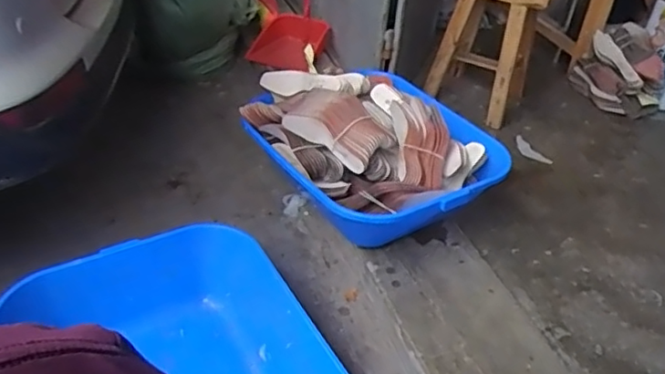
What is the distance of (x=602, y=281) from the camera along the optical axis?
1422 mm

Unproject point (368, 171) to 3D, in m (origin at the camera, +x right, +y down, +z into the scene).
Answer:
(0.084, -0.035, 1.373)

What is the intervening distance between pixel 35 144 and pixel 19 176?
3.04 inches

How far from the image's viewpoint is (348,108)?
141.6cm

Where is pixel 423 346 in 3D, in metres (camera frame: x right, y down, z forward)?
(0.185, 0.323, 1.180)

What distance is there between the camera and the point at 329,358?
1076 millimetres

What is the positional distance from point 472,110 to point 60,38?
4.690ft

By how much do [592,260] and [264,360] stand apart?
0.875m

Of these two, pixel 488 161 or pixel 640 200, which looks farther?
pixel 640 200

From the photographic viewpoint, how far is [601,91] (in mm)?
2099

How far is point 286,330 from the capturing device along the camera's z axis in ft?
3.689

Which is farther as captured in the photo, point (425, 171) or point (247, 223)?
point (247, 223)

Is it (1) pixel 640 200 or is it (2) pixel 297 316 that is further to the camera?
(1) pixel 640 200

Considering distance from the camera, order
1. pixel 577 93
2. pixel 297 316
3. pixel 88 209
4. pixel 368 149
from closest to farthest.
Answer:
pixel 297 316 → pixel 368 149 → pixel 88 209 → pixel 577 93

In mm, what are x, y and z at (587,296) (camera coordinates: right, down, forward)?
(609, 261, 1391)

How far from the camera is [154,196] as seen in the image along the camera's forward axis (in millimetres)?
1669

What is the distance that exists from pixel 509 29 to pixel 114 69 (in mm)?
1210

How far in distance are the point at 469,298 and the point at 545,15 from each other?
1610 millimetres

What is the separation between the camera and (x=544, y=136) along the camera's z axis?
6.460ft

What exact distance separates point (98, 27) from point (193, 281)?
0.600 meters

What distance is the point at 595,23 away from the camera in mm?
2202

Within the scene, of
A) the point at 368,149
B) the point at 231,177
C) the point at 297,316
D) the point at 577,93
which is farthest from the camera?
the point at 577,93

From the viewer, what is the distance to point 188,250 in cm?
126.6
